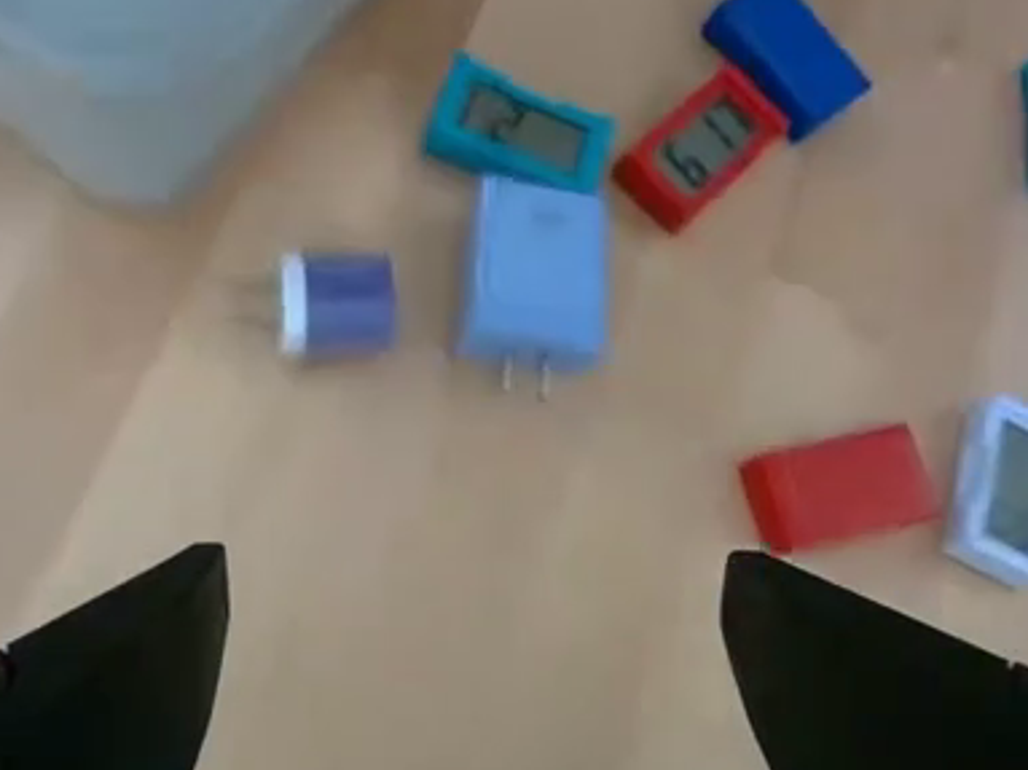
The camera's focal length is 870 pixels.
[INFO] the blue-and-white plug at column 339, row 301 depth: 0.261 metres
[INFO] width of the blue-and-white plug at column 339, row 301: 0.037 metres
